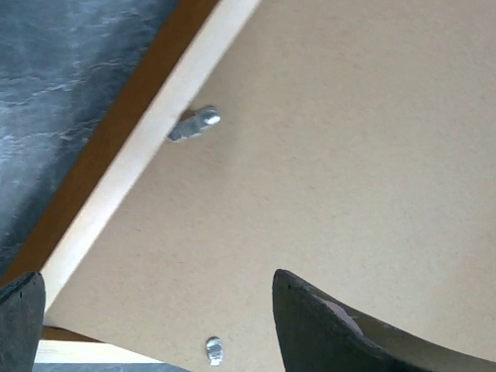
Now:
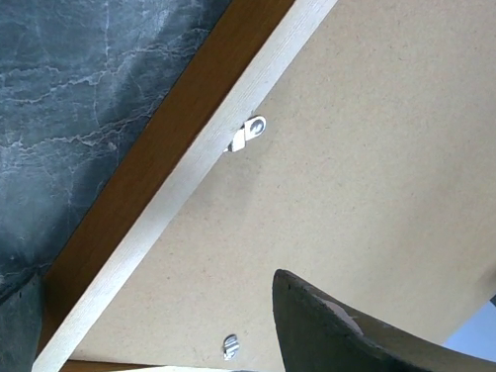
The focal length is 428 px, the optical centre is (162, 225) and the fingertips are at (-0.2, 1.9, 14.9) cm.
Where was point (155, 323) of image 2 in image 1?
[130, 303]
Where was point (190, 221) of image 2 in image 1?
[154, 199]
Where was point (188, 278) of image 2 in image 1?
[159, 260]
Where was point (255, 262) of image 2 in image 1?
[229, 257]
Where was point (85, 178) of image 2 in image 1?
[64, 167]
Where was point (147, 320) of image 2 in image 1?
[121, 297]
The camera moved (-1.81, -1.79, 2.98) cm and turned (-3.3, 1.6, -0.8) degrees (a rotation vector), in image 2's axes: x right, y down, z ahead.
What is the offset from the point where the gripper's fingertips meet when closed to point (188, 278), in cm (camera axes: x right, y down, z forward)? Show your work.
Same point in image 1: (159, 260)
Lens distortion: small
Without the rotation = (159, 260) rotated by (3.3, -1.6, 0.8) degrees = (147, 235)
Shift in y = 235 - 278 = -43 px
Pixels from centre = 235 - 225 = 10 px
Depth = (focal length * move down - pixels from centre * move ahead) / shift = (428 * (-1.79) - 10 * 2.98) / (-43) = (-766.12 - 29.8) / (-43) = -795.92 / (-43) = 18.5 cm
Right of the camera = (x - centre x) * depth / focal length = (188 - 162) * 18.5 / 428 = 1.1 cm
Down from the camera = (y - centre y) * depth / focal length = (278 - 225) * 18.5 / 428 = 2.3 cm
From the fingertips = (right, down, depth) - fingertips = (1.1, 2.3, 18.5) - (-0.2, 1.9, 14.9) = (1.3, 0.4, 3.6) cm
Between the fingers? no
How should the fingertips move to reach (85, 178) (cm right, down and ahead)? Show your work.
Same point in image 1: (64, 167)
Lens distortion: small
Without the rotation = (64, 167) rotated by (3.3, -1.6, 0.8) degrees = (51, 140)
Shift in y = 140 - 178 = -38 px
Pixels from centre = 140 - 225 = -85 px
Depth = (focal length * move down - pixels from centre * move ahead) / shift = (428 * (-1.79) - (-85) * 2.98) / (-38) = (-766.12 - (-253.3)) / (-38) = -512.82 / (-38) = 13.5 cm
Right of the camera = (x - centre x) * depth / focal length = (85 - 162) * 13.5 / 428 = -2.4 cm
Down from the camera = (y - centre y) * depth / focal length = (178 - 225) * 13.5 / 428 = -1.5 cm
From the fingertips = (right, down, depth) - fingertips = (-2.4, -1.5, 13.5) - (-0.2, 1.9, 14.9) = (-2.2, -3.4, -1.4) cm
Between the fingers? no
